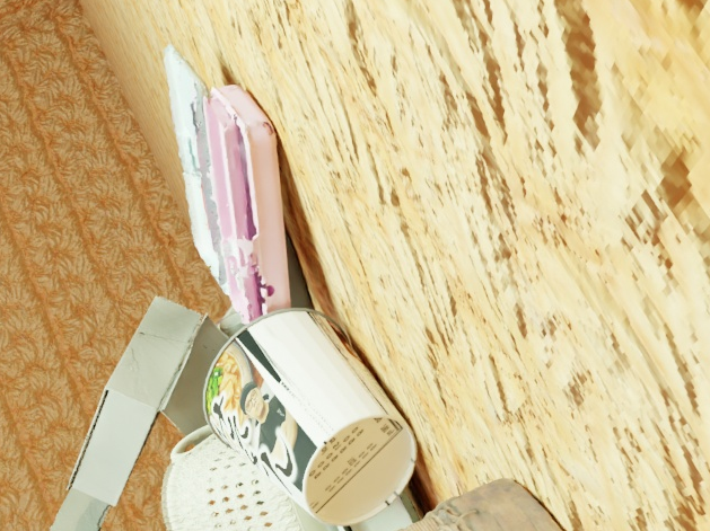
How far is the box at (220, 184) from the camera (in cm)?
76.7
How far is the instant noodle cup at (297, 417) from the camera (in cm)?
72.2
